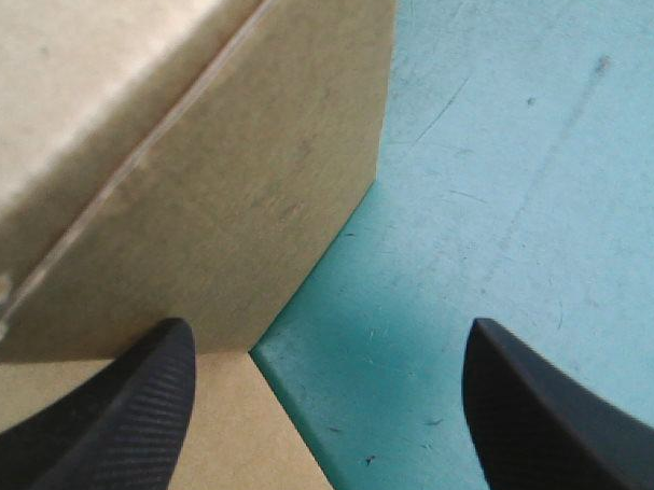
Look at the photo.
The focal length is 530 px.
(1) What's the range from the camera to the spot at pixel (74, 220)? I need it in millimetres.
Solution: 73
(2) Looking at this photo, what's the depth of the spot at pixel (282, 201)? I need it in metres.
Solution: 0.146
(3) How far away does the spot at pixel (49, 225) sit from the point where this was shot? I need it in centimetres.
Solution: 6.9
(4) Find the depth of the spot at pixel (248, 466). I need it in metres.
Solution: 0.248
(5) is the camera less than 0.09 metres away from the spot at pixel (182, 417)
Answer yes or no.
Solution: No.
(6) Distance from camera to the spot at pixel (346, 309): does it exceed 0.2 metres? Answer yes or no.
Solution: Yes.
